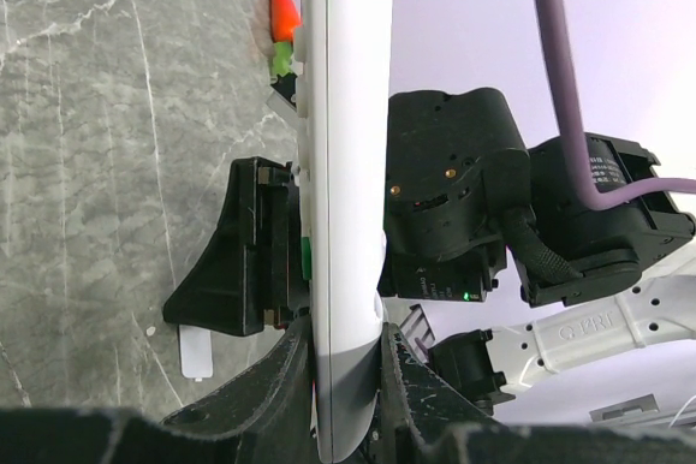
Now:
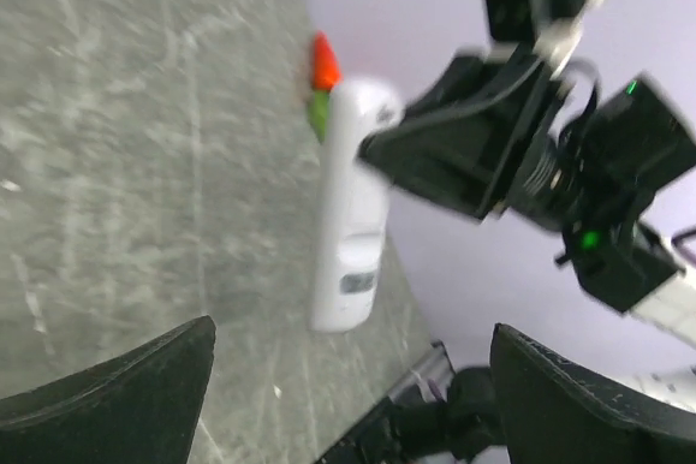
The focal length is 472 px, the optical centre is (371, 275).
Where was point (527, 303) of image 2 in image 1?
hidden
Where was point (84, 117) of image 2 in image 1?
[12, 63]
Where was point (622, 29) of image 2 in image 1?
out of view
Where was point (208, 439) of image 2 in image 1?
hidden
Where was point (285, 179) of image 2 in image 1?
[250, 138]
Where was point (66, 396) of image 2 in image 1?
on the gripper
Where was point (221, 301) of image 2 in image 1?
hidden
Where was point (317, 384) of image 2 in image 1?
hidden
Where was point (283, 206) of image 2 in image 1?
hidden
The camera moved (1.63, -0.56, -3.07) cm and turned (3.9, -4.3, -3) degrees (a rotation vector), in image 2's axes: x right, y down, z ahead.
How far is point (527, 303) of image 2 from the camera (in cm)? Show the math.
In image 1: hidden, so can't triangulate
Depth by eye ≈ 77.0 cm
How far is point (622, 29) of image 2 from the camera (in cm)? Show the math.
In image 1: out of view, so can't triangulate
Depth by eye ≈ 67.5 cm
